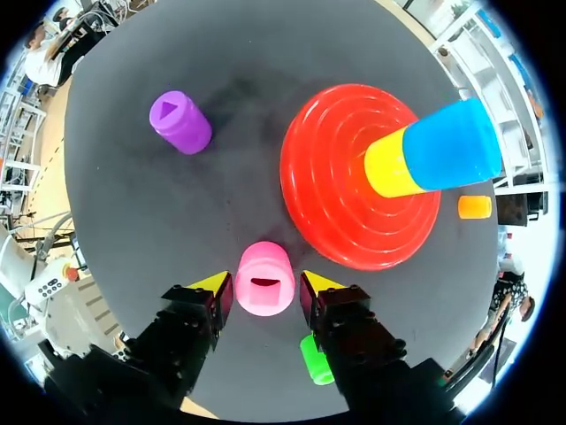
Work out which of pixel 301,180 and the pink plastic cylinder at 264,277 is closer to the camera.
The pink plastic cylinder at 264,277

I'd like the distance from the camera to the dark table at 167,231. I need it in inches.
5.8 inches

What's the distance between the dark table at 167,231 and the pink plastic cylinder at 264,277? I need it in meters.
0.103 meters

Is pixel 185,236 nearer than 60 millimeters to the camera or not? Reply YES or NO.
NO

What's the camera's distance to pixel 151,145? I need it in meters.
0.146 meters

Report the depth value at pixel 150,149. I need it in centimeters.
14.6 centimeters

